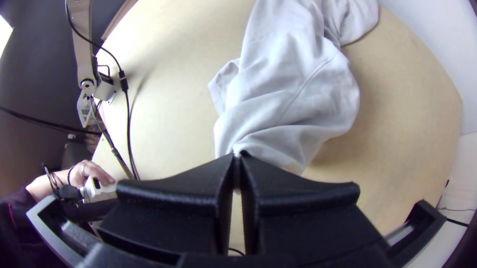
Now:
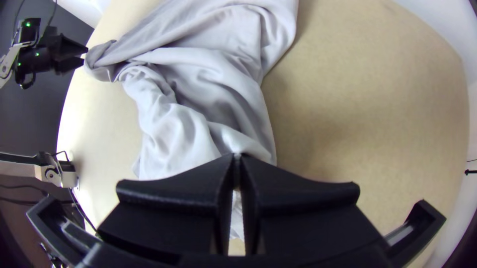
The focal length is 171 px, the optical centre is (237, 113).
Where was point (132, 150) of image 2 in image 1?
[208, 69]
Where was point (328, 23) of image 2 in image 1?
[373, 35]
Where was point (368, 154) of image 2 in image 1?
[381, 120]
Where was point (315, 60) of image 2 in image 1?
[360, 52]
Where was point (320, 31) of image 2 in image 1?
[367, 37]
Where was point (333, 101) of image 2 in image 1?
[366, 79]
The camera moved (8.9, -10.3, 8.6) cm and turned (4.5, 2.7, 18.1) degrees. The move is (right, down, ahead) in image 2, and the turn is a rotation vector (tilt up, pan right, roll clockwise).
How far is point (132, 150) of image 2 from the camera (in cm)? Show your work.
Same point in image 1: (208, 69)
Lens distortion: too large to triangulate
Depth by eye ≈ 25.4 cm
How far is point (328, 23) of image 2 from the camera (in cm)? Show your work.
Same point in image 1: (373, 35)
Lens distortion: too large to triangulate
Depth by eye ≈ 21.0 cm
